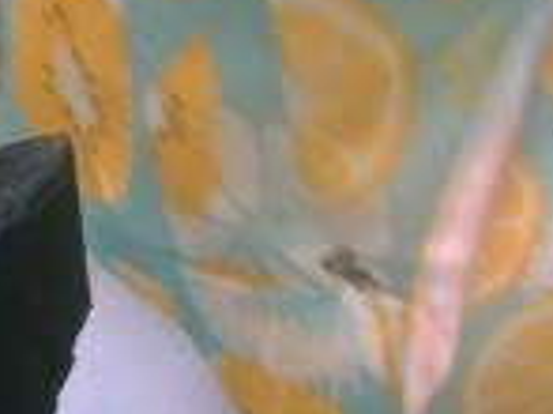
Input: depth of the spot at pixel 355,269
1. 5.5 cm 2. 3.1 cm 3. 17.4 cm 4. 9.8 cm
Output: 3
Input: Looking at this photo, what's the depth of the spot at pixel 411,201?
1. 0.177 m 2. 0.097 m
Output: 1
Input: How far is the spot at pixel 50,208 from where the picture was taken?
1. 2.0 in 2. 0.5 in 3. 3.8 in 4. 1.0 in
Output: 3
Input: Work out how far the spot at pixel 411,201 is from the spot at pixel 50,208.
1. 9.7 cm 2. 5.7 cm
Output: 1
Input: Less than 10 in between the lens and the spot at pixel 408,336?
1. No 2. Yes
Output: 2
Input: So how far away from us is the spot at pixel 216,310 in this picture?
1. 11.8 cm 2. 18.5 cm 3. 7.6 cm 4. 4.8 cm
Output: 2
